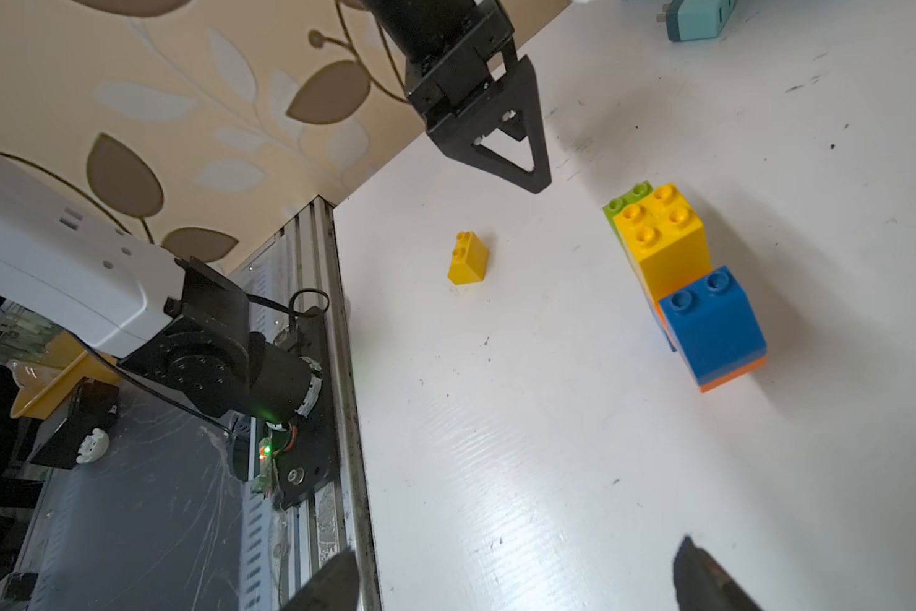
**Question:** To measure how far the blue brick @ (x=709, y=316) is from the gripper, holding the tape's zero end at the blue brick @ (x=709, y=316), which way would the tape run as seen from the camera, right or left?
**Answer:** left

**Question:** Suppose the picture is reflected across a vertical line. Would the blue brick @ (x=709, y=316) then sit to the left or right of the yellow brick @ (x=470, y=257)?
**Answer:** left

